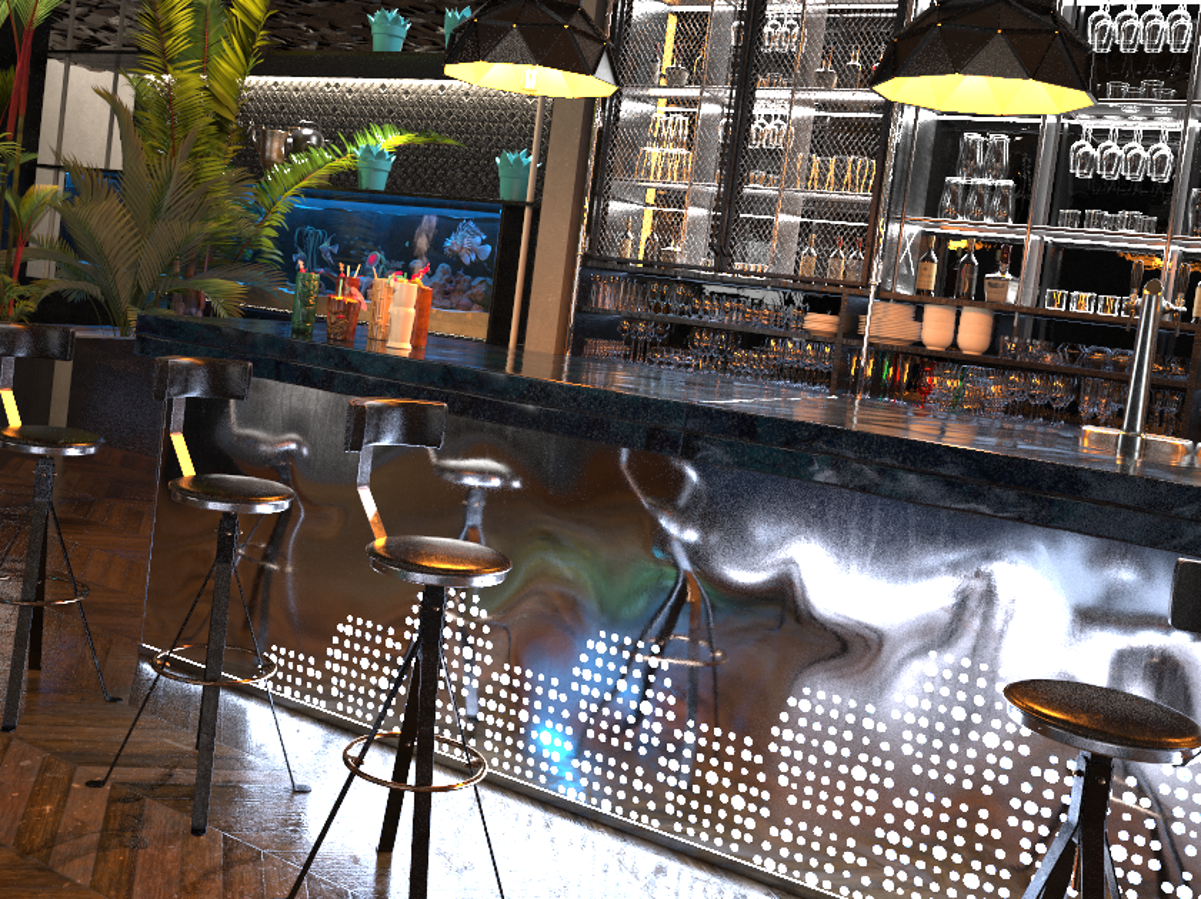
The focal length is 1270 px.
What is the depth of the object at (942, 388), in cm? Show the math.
Edge pixels: (946, 361), (940, 410)
Actual size ~ 23.5 cm
Size in the image = sqrt((946 - 940)**2 + (410 - 361)**2) = 49 px
Depth = focal length * actual size / size in the image = 1270 * 23.5 / 49 = 609.1 cm
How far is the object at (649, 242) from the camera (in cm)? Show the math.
Edge pixels: (651, 224), (645, 261)
Actual size ~ 20.2 cm
Size in the image = sqrt((651 - 645)**2 + (261 - 224)**2) = 37 px
Depth = focal length * actual size / size in the image = 1270 * 20.2 / 37 = 693.4 cm
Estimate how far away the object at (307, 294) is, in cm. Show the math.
Edge pixels: (303, 261), (295, 338)
Actual size ~ 25.5 cm
Size in the image = sqrt((303 - 295)**2 + (338 - 261)**2) = 77 px
Depth = focal length * actual size / size in the image = 1270 * 25.5 / 77 = 420.6 cm
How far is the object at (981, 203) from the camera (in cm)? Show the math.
Edge pixels: (982, 179), (976, 222)
Actual size ~ 20.5 cm
Size in the image = sqrt((982 - 976)**2 + (222 - 179)**2) = 43 px
Depth = focal length * actual size / size in the image = 1270 * 20.5 / 43 = 605.5 cm
